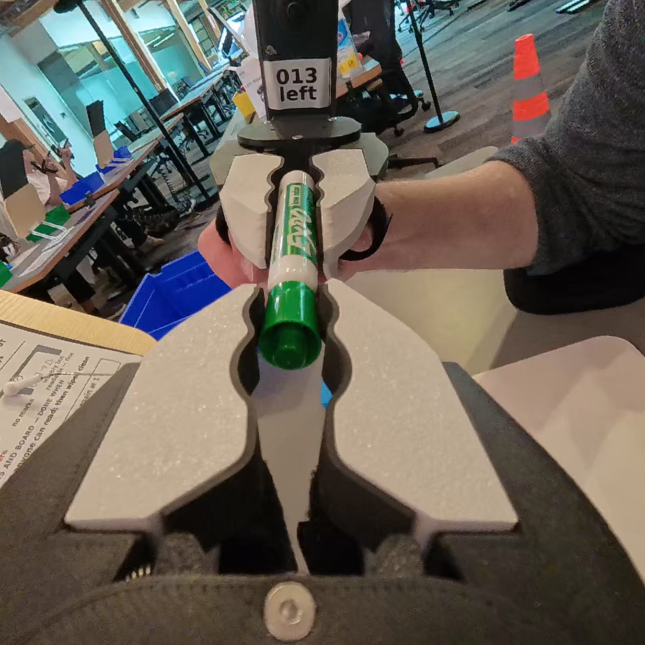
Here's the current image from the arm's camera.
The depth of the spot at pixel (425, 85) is 377 cm.
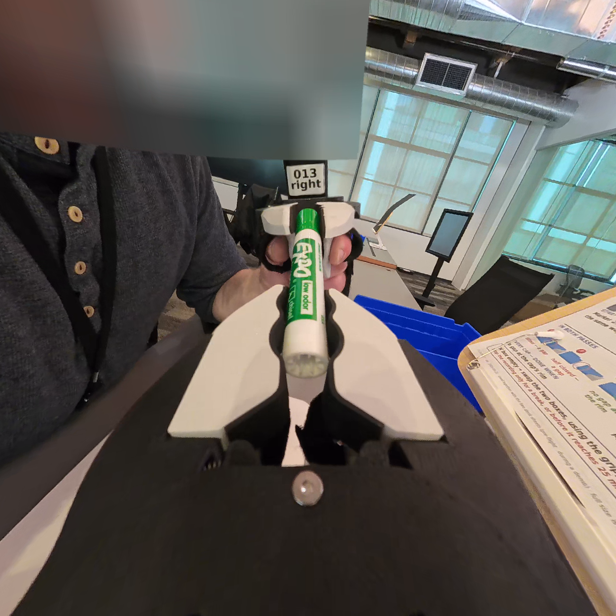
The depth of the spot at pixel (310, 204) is 24 cm.
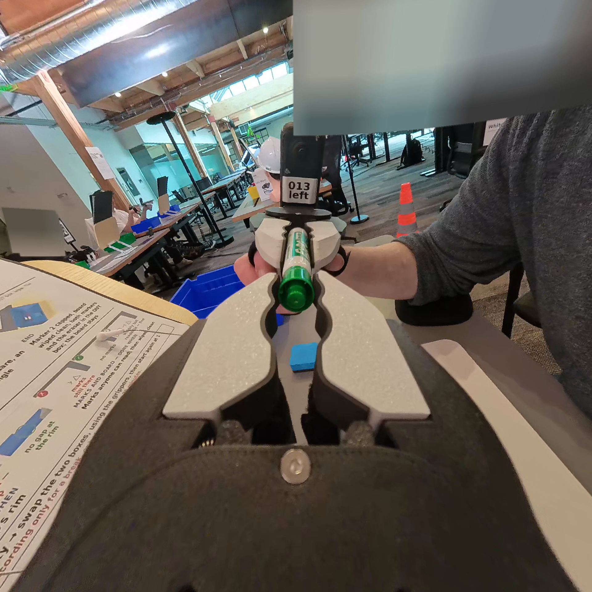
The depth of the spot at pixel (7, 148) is 481 cm.
